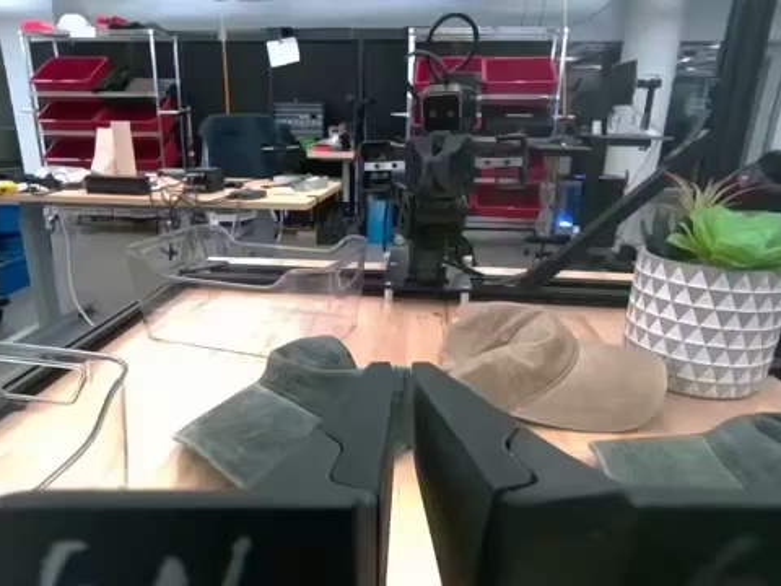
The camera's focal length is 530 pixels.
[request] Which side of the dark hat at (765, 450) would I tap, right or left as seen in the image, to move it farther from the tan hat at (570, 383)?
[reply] left
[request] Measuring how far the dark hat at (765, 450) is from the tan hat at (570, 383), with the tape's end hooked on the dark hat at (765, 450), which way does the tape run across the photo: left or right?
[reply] left
